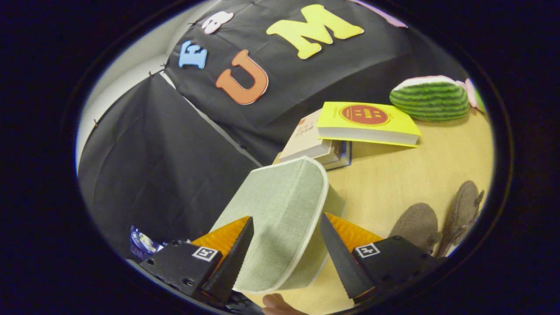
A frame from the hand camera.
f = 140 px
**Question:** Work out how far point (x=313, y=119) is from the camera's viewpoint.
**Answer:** roughly 0.497 m

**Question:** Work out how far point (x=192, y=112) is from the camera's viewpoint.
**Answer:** roughly 0.845 m

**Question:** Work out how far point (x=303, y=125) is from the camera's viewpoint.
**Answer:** roughly 0.521 m

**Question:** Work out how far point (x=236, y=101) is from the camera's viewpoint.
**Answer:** roughly 0.738 m

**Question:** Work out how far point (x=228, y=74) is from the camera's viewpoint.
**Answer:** roughly 0.606 m

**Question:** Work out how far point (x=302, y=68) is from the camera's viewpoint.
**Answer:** roughly 0.469 m

